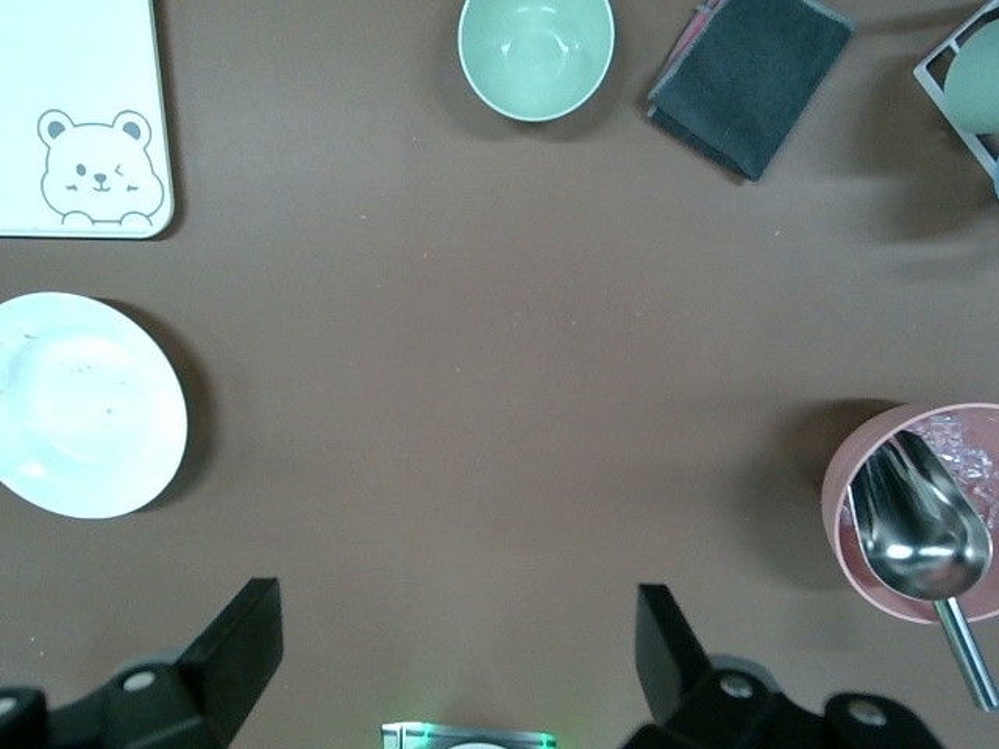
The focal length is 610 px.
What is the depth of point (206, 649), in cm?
11.6
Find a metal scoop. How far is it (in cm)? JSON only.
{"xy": [924, 537], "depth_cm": 51.2}
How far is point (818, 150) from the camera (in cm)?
51.7
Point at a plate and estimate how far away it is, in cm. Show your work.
Position in the image: (91, 397)
Endpoints: (93, 300), (93, 517)
Apparent size = 517 - 300 = 217 px
Physical size: about 21.7 cm
Depth = focal length * physical size / apparent size = 610 * 21.7 / 217 = 61.0 cm
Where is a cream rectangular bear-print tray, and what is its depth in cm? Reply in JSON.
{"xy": [85, 159], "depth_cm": 54.8}
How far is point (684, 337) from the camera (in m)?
0.560
